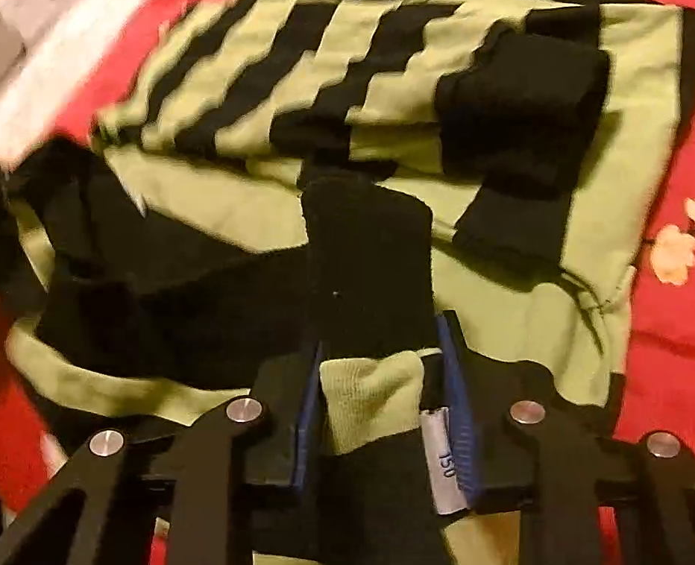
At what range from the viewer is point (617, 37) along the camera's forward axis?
0.180 m

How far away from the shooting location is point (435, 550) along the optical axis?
0.099 meters

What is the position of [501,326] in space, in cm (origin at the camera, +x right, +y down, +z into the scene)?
(5.3, 1.7, 15.4)

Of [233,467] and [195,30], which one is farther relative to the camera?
[195,30]

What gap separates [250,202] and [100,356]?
4.35 inches

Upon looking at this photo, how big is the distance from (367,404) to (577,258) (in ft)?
0.292

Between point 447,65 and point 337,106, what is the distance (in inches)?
2.15

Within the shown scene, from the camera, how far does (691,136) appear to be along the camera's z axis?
153 millimetres

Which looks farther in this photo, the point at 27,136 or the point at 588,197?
the point at 27,136

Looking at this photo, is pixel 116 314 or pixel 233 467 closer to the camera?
pixel 233 467

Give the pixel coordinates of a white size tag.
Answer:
(444, 458)

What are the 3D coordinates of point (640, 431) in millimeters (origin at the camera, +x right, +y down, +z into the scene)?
(92, 53, 121)

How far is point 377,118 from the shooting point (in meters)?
0.188

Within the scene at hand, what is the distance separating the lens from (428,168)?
193 mm

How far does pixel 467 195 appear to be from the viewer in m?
0.180

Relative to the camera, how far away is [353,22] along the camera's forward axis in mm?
250

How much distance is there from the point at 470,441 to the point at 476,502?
0.012m

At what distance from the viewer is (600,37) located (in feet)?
0.604

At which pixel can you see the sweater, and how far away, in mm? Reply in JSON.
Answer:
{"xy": [389, 57], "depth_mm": 220}
